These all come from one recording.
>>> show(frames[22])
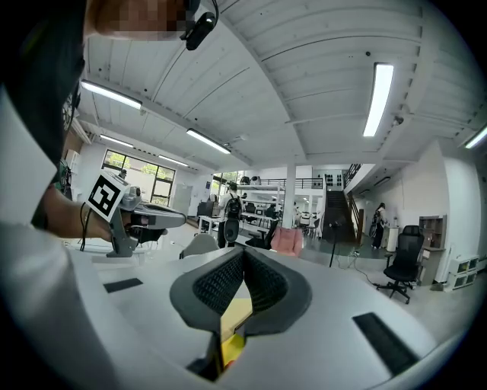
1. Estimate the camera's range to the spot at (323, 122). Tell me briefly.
Roughly 6ft from the viewpoint.
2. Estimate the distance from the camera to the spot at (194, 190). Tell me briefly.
About 18ft from the camera.
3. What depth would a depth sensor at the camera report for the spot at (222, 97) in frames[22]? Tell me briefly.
5ft, roughly.
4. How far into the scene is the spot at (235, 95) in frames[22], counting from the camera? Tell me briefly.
Roughly 5ft.
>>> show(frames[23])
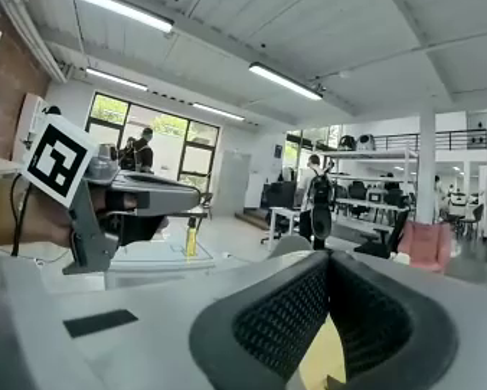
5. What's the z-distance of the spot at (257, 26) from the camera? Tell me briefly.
7ft or so.
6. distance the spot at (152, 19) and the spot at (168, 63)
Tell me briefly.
Close to 6ft.
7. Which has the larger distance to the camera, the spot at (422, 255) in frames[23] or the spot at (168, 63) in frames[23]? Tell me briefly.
the spot at (168, 63) in frames[23]
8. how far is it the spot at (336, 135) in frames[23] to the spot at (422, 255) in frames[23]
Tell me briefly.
approx 13ft
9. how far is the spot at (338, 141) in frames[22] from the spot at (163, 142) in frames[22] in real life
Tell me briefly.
Somewhere around 17ft.
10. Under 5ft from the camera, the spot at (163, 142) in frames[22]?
Nope
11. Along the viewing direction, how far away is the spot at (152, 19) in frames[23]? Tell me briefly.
Roughly 6ft.
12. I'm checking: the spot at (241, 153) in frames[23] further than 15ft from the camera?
Yep
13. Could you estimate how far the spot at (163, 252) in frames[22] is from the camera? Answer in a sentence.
It's about 7ft away.
